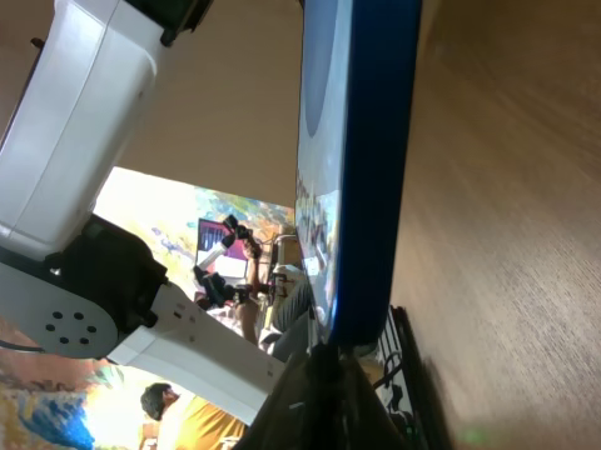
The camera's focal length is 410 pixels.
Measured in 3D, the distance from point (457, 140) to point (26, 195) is 0.47 metres.
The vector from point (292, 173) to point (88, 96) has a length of 0.63 metres.
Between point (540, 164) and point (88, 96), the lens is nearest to point (88, 96).
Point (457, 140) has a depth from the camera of 0.53 metres.
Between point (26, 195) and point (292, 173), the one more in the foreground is point (26, 195).
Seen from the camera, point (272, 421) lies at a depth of 0.06 metres.
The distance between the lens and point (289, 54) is 0.76 metres.
